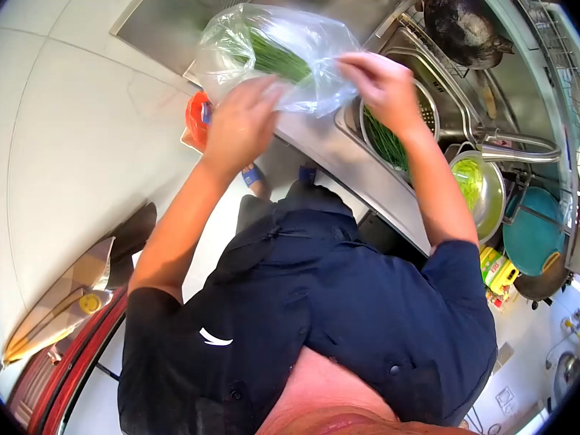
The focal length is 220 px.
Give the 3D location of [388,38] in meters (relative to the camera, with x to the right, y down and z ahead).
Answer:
(0.282, -0.486, 0.421)

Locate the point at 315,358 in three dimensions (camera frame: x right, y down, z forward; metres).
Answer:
(0.024, 0.129, 0.173)

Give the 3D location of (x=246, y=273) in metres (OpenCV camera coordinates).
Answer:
(-0.055, 0.074, 0.279)

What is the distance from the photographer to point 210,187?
0.31m

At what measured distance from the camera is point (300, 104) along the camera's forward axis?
1.299 feet

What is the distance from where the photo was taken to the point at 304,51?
16.46 inches

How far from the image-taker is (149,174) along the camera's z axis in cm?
65.4

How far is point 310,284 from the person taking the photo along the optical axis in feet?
0.81

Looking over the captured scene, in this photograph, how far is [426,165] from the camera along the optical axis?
0.892 feet

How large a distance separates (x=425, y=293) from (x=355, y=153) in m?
0.40

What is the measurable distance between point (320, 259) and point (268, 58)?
18.31 inches

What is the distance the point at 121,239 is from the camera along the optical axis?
694 millimetres

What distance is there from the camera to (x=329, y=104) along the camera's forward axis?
0.38m

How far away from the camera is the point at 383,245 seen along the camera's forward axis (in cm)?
140.4
